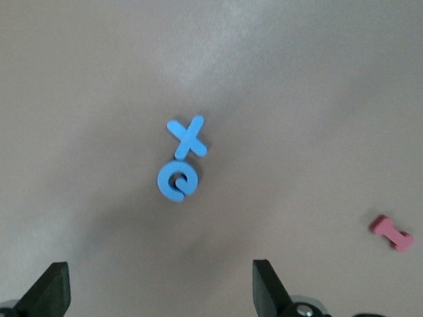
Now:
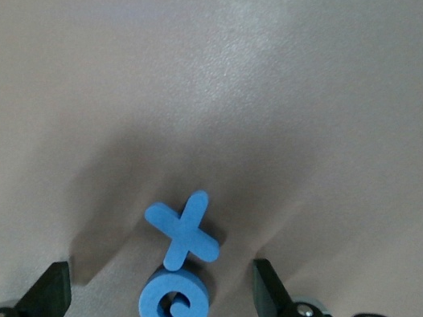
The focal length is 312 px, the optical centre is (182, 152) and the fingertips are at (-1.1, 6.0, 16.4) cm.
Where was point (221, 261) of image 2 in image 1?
[208, 160]
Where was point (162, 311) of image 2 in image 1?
[171, 183]
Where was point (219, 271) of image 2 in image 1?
[206, 165]
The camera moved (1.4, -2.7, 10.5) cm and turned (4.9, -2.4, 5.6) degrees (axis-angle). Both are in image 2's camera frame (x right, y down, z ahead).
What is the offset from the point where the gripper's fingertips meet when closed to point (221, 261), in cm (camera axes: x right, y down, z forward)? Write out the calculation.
Same point in image 1: (208, 160)
Lens distortion: small
Without the rotation = (208, 160) rotated by (-4.9, 2.4, -5.6) degrees = (223, 184)
Parallax in y = 184 - 261 = -77 px
Pixels from centre = 184 - 152 = 32 px
Depth = (focal length * move down - pixels from centre * move ahead) / parallax = (312 * (-2.7) - 32 * 10.5) / (-77) = (-842.4 - 336) / (-77) = -1178.4 / (-77) = 15.3 cm
Right of the camera = (x - centre x) * depth / focal length = (221 - 182) * 15.3 / 312 = 1.9 cm
Down from the camera = (y - centre y) * depth / focal length = (261 - 152) * 15.3 / 312 = 5.3 cm
From the fingertips = (right, down, depth) - fingertips = (1.9, 5.3, 15.3) - (-1.1, 6.0, 16.4) = (3.0, -0.7, -1.1) cm
If I closed now, would that point be between the fingertips? maybe
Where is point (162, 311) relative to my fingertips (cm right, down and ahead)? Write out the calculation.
Same point in image 1: (171, 183)
Lens distortion: small
Without the rotation = (171, 183) rotated by (-4.9, 2.4, -5.6) degrees = (188, 210)
Parallax in y = 210 - 311 = -101 px
Pixels from centre = 210 - 152 = 58 px
Depth = (focal length * move down - pixels from centre * move ahead) / parallax = (312 * (-2.7) - 58 * 10.5) / (-101) = (-842.4 - 609) / (-101) = -1451.4 / (-101) = 14.4 cm
Right of the camera = (x - centre x) * depth / focal length = (162 - 182) * 14.4 / 312 = -0.9 cm
Down from the camera = (y - centre y) * depth / focal length = (311 - 152) * 14.4 / 312 = 7.3 cm
From the fingertips = (right, down, depth) - fingertips = (-0.9, 7.3, 14.4) - (-1.1, 6.0, 16.4) = (0.2, 1.3, -2.0) cm
If I closed now, would that point be between the fingertips? maybe
